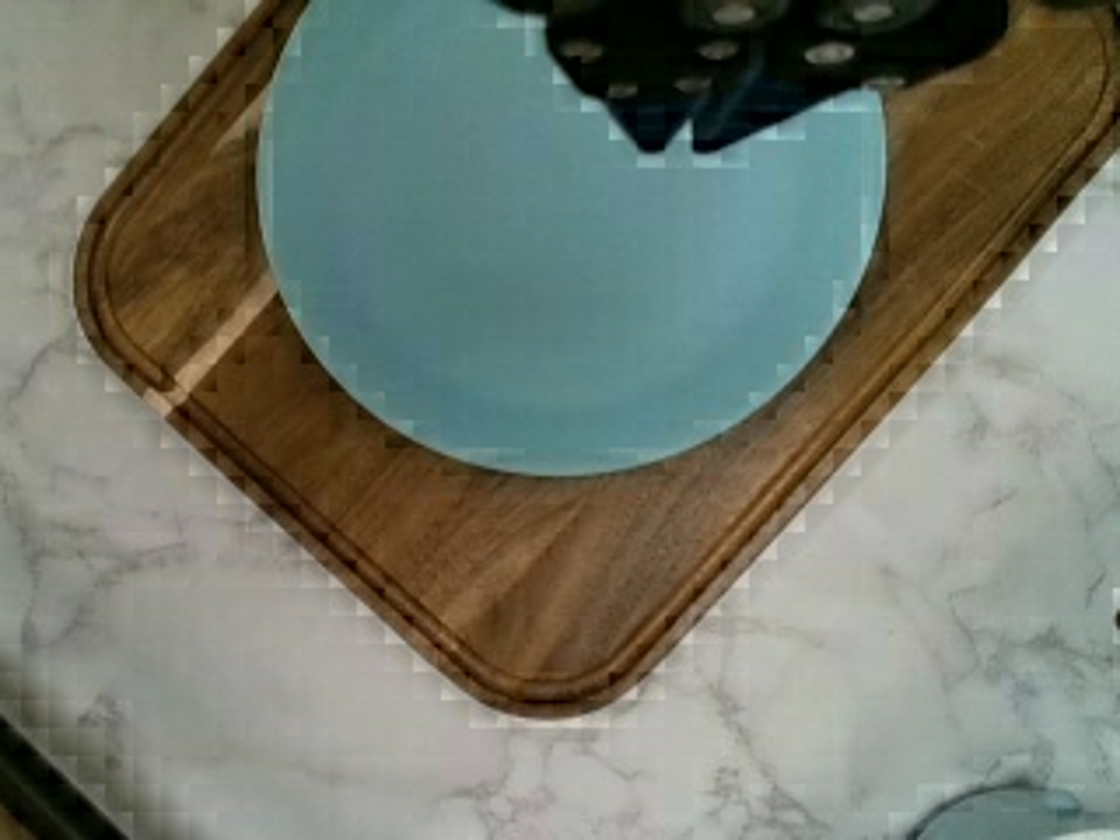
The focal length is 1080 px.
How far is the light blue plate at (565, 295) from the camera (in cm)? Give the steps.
True size ≈ 24.5 cm
Edge pixels: (261, 178), (839, 320)
Size in the image = √((839 - 261)² + (320 - 178)²) = 595 px
Depth = focal length × true size / size in the image = 1080 × 24.5 / 595 = 44.5 cm
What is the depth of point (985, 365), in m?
0.45
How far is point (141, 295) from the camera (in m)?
0.49
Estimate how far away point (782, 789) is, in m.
0.45
